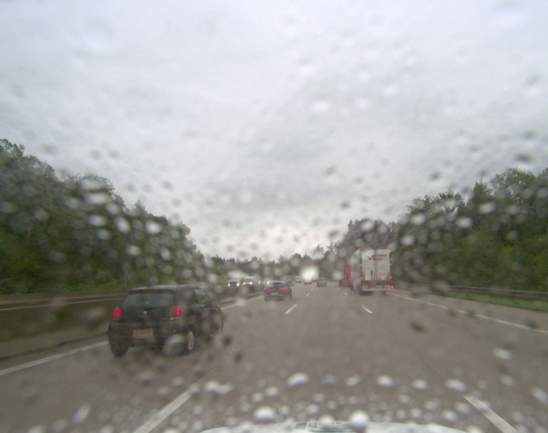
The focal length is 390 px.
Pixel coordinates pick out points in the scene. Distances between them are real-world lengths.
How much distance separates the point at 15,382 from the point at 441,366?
6.81 metres

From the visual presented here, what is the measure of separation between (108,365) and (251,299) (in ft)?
76.7

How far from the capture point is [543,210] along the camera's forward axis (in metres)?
55.6

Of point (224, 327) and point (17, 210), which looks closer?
point (224, 327)

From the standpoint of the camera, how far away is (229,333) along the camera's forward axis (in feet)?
35.9

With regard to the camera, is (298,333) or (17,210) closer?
(298,333)

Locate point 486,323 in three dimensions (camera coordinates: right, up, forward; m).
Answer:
(6.61, -3.25, 11.05)

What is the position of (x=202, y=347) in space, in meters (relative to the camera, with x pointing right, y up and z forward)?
(-1.58, -2.93, 8.69)

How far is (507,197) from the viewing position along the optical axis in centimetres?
6827

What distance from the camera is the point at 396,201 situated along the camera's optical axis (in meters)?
30.6

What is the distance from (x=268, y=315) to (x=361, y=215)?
17076mm

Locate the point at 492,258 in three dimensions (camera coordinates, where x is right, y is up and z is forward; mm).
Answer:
(16954, -3106, 28071)

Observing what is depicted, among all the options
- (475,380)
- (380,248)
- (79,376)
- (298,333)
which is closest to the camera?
(475,380)

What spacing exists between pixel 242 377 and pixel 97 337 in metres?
2.38

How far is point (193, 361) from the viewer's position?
7267mm

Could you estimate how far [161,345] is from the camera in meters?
6.29

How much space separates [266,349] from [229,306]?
15254mm

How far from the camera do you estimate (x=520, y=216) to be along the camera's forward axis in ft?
225

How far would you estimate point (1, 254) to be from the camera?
5604 centimetres

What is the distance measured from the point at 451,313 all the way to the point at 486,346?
757 centimetres

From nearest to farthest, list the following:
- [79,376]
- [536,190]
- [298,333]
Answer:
[79,376] < [298,333] < [536,190]

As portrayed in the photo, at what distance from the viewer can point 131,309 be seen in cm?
637
